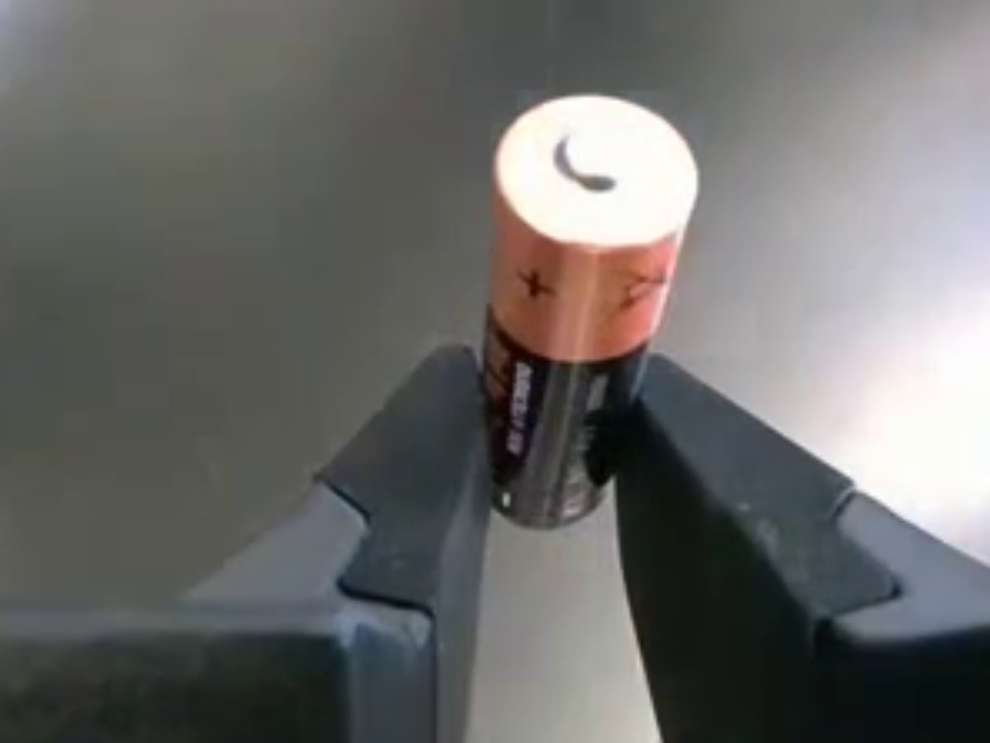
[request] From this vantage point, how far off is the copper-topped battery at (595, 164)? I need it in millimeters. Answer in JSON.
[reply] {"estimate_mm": 73}
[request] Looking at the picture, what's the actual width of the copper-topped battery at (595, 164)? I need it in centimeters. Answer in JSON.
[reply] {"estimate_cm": 1.3}
